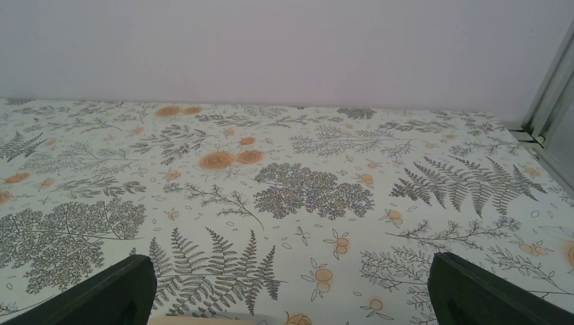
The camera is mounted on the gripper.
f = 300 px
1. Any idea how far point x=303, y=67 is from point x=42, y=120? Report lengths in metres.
0.425 metres
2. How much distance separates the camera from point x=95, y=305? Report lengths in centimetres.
6.9 centimetres
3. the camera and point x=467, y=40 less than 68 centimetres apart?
yes
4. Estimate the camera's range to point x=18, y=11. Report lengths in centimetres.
46.4 centimetres
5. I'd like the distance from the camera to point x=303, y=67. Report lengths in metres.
0.449 metres
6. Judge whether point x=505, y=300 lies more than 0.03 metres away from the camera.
yes
